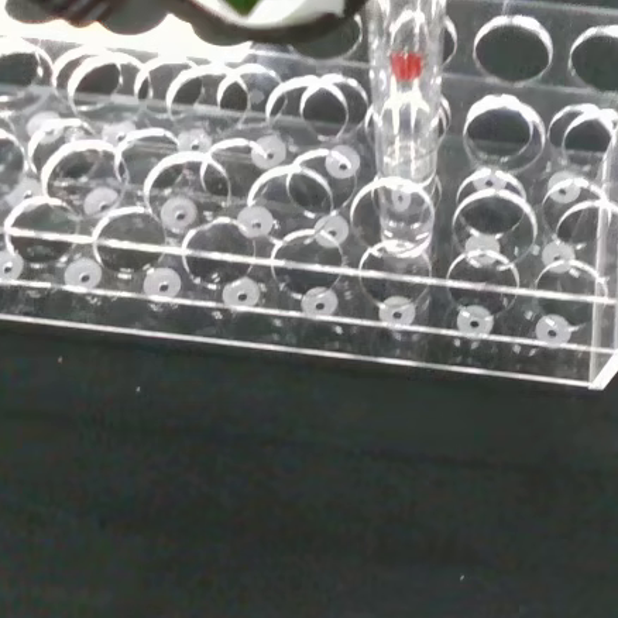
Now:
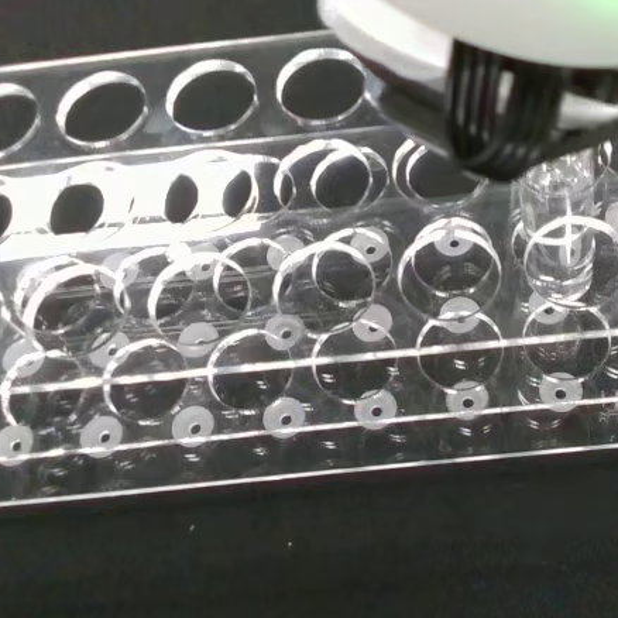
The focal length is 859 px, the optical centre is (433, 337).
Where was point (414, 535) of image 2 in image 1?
[247, 403]
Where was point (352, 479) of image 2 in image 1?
[208, 347]
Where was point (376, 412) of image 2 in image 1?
[241, 297]
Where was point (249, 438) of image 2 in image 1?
[128, 295]
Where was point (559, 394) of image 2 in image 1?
[396, 315]
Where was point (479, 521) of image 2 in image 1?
[303, 402]
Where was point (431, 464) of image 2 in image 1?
[276, 350]
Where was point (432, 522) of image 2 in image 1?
[265, 396]
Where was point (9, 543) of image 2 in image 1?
out of view
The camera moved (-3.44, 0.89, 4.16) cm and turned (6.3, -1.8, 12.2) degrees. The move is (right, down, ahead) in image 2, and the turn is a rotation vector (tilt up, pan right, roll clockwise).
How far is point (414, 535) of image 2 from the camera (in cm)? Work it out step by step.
Same point in image 1: (247, 403)
Lens distortion: small
With the camera's turn undone = (247, 403) rotated by (-6.3, 1.8, -12.2) degrees = (300, 533)
Shift in x = 300 - 414 = -114 px
Pixels from centre = 300 - 433 = -133 px
Depth = (focal length * move right - pixels from centre * move ahead) / shift = (859 * (-3.44) - (-133) * 4.16) / (-114) = (-2954.96 - (-553.28)) / (-114) = -2401.68 / (-114) = 21.1 cm
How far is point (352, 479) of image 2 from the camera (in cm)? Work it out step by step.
Same point in image 1: (208, 347)
Lens distortion: small
With the camera's turn undone = (208, 347) rotated by (-6.3, 1.8, -12.2) degrees = (252, 486)
Shift in x = 252 - 352 = -100 px
Pixels from centre = 252 - 433 = -181 px
Depth = (focal length * move right - pixels from centre * move ahead) / shift = (859 * (-3.44) - (-181) * 4.16) / (-100) = (-2954.96 - (-752.96)) / (-100) = -2202 / (-100) = 22.0 cm
